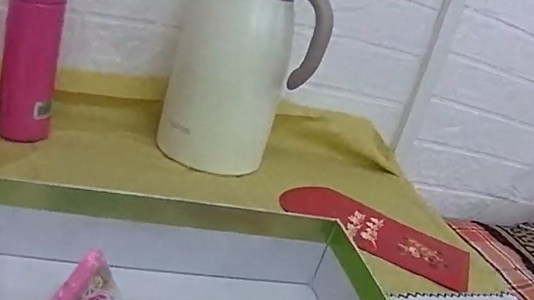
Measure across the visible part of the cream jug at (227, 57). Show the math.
Actual span ≈ 14.7 cm
Endpoints: (179, 45), (308, 79)
Span in the image = √((308 − 179)² + (79 − 45)²) = 133 px
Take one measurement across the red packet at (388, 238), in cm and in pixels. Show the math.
Actual span ≈ 22.6 cm
Endpoints: (286, 191), (468, 275)
Span in the image = √((468 − 286)² + (275 − 191)²) = 200 px
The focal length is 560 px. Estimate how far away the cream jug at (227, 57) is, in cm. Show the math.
Depth = focal length × actual span / span in the image = 560 × 14.7 / 133 = 61.9 cm
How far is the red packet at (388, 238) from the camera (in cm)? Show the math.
Depth = focal length × actual span / span in the image = 560 × 22.6 / 200 = 63.3 cm
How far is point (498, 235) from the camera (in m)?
0.89
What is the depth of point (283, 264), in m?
0.46
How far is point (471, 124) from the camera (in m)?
0.86
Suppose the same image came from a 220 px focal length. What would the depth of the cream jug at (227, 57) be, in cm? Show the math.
Depth = focal length × actual span / span in the image = 220 × 14.7 / 133 = 24.3 cm
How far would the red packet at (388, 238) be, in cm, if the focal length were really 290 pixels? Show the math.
Depth = focal length × actual span / span in the image = 290 × 22.6 / 200 = 32.8 cm
